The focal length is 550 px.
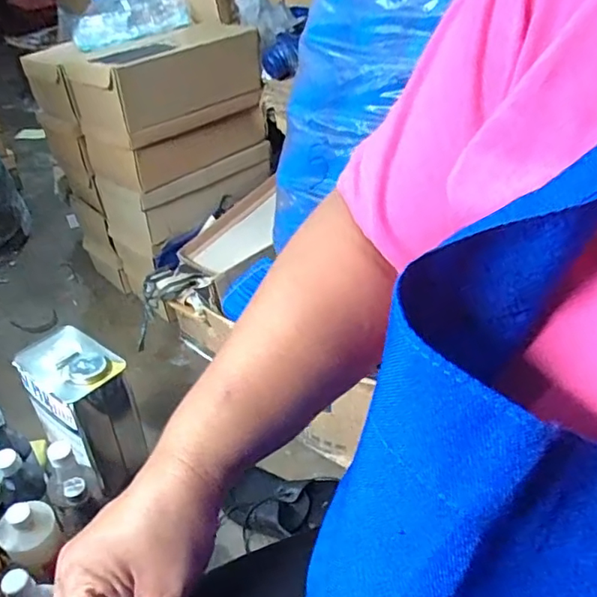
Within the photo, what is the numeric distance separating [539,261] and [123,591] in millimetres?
221

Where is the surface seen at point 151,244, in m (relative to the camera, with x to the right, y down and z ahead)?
(-0.283, -0.102, 1.053)

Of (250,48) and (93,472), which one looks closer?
(93,472)

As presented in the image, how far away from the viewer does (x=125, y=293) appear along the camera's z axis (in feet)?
4.143

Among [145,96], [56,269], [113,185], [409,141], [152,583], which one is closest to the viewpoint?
[152,583]

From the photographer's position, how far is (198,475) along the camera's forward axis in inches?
10.66

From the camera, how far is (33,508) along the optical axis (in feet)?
2.106

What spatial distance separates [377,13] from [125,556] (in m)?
0.645

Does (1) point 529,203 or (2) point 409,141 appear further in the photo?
(2) point 409,141

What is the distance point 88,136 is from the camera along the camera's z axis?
1028mm

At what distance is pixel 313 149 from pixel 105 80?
38.5 centimetres

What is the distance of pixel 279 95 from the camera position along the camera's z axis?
1055mm

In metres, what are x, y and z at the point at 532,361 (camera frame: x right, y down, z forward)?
(0.063, 0.018, 0.161)

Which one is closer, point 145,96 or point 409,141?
point 409,141

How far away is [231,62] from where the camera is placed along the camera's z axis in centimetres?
105.1

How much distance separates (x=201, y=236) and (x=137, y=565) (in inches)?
34.94

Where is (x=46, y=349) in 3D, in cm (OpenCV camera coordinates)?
(-37.2, 7.4, 77.2)

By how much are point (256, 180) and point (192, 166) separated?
160mm

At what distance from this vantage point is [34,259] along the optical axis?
4.615ft

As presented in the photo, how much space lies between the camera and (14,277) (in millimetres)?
1356

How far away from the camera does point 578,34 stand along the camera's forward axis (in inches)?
6.97

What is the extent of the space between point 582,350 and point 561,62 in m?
0.085

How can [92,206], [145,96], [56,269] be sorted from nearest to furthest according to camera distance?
[145,96]
[92,206]
[56,269]
